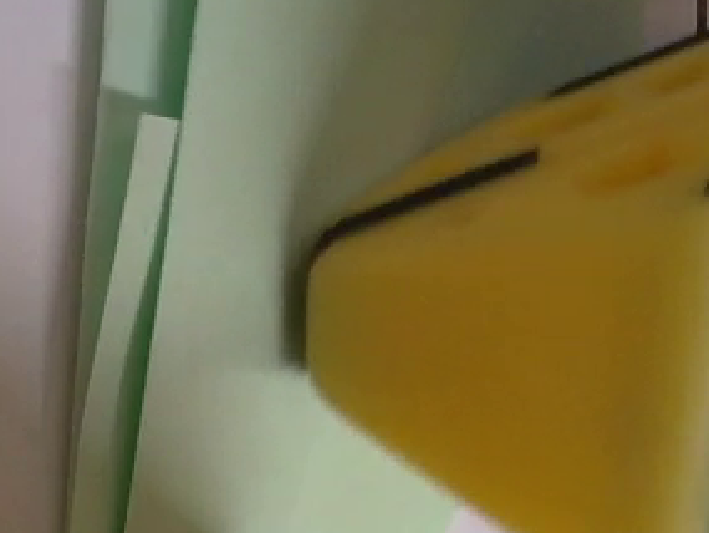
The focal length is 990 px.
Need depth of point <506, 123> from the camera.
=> About 0.116 meters
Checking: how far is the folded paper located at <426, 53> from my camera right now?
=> About 0.113 meters
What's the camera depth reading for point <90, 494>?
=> About 0.082 meters
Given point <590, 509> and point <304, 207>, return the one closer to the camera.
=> Point <590, 509>
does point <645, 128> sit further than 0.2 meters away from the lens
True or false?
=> False
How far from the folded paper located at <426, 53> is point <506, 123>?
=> About 0.012 meters
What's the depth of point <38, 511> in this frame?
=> About 0.079 meters
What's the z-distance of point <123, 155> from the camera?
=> About 0.083 meters
